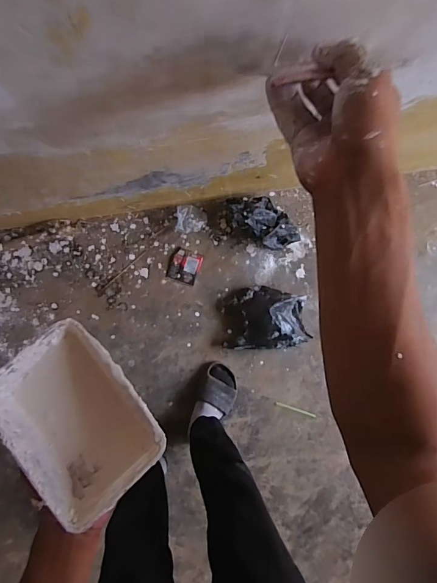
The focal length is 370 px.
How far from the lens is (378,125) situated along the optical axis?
26.1cm

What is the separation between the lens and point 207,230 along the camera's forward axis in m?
1.067

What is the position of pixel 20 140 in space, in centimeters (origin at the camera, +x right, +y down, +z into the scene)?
(-24.9, -18.8, 43.4)

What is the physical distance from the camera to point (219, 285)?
109.2 centimetres

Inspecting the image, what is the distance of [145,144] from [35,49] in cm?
26.2

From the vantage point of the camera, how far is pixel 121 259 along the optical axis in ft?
3.487

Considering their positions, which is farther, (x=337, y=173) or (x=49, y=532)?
(x=49, y=532)

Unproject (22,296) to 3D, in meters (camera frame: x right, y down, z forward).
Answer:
(-0.599, 0.014, 1.049)

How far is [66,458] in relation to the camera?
1.239 ft

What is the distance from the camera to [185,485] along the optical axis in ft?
3.700

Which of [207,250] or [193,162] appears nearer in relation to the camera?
[193,162]

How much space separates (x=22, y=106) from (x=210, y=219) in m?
0.733

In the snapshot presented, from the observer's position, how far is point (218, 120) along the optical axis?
485 millimetres

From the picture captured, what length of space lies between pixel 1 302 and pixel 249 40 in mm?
1017

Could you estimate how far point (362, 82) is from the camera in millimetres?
261

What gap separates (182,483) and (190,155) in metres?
0.964

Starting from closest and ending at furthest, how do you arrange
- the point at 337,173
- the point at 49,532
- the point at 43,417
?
the point at 337,173, the point at 49,532, the point at 43,417

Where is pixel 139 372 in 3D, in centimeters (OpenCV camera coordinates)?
(-24.5, 24.3, 107.7)

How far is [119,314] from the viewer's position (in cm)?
106.9

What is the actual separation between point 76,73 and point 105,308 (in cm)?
81.7

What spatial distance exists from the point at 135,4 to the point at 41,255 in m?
0.924

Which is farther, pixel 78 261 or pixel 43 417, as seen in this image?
pixel 78 261

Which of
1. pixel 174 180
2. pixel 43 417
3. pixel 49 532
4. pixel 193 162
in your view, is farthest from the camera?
pixel 174 180
